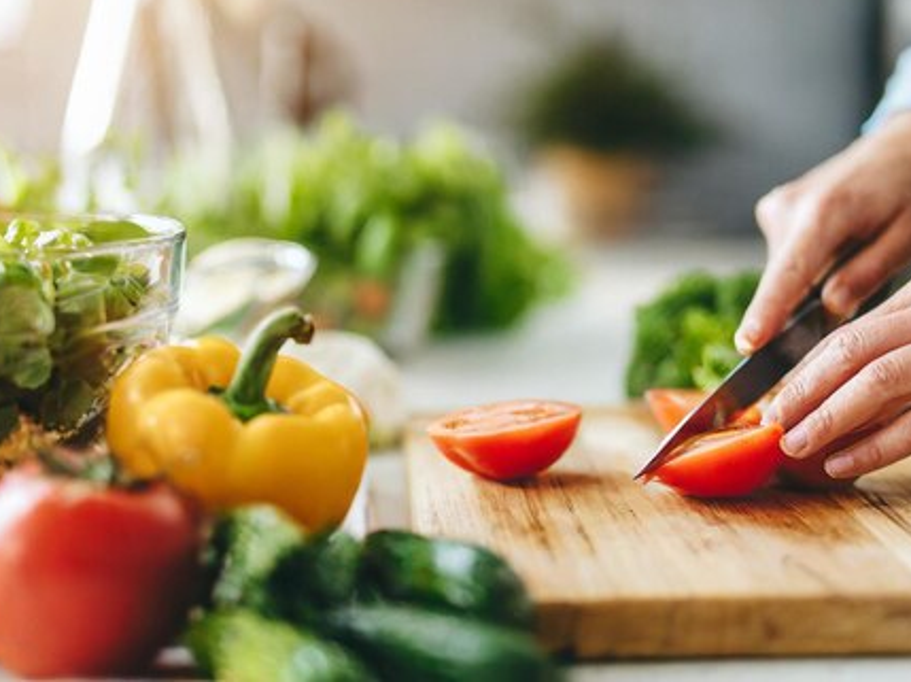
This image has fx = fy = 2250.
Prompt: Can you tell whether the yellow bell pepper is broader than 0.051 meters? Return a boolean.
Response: True

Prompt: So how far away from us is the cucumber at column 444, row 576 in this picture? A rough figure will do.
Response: 0.70 meters.

